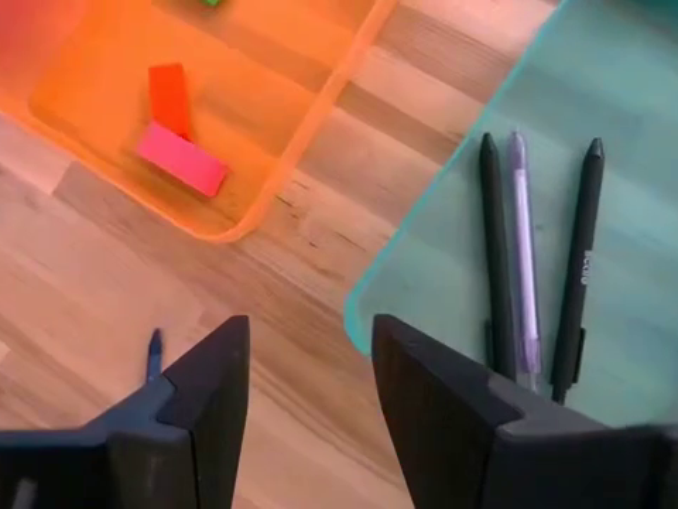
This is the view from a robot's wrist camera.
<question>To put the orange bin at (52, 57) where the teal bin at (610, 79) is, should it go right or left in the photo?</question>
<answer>right</answer>
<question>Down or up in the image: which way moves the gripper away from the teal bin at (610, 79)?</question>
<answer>down</answer>
